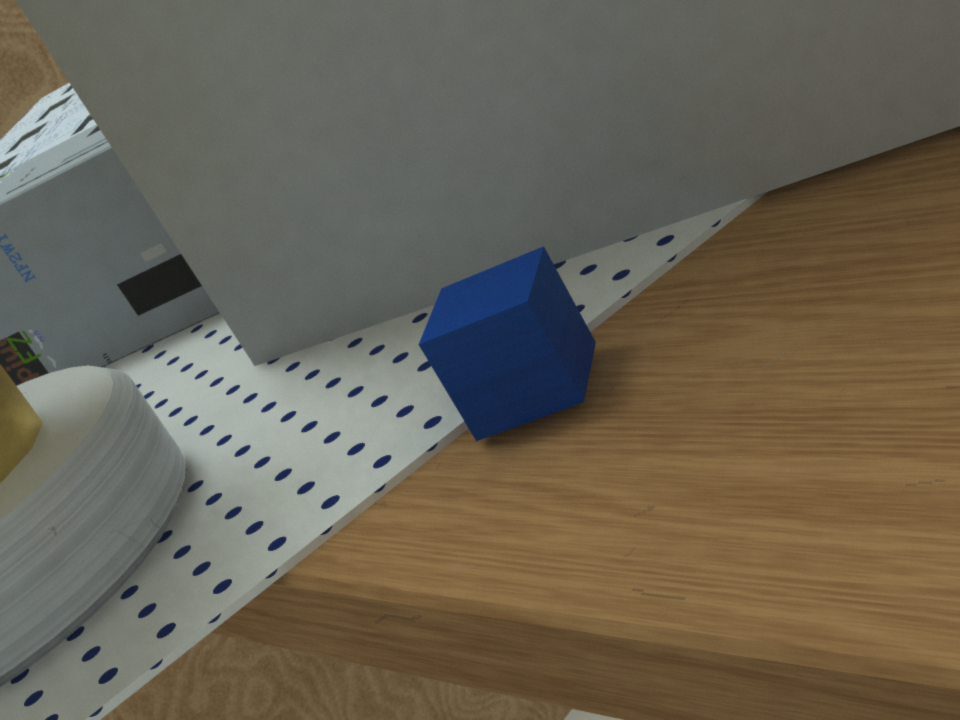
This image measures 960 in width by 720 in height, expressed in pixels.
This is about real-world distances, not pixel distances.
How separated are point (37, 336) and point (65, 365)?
15mm

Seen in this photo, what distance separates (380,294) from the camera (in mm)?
452

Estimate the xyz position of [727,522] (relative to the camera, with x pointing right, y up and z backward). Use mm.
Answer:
(46, -30, -280)

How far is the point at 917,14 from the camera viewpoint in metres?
0.361

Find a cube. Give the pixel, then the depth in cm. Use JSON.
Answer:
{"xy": [509, 345], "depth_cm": 34.2}

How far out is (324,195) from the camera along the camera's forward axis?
43.9 centimetres

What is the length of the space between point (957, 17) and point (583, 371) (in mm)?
123

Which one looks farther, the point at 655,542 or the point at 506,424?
the point at 506,424

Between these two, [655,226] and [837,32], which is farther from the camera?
[655,226]

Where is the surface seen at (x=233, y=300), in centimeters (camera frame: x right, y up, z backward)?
(-7.7, 1.9, -47.0)

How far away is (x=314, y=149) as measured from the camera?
0.431 m

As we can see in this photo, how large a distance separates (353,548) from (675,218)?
0.435 ft

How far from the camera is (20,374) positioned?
0.573 m

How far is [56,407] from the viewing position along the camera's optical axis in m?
0.423

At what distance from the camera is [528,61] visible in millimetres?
397

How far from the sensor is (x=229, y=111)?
17.03 inches

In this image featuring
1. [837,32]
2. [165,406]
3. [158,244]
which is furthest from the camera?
[158,244]

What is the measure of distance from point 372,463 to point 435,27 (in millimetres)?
118
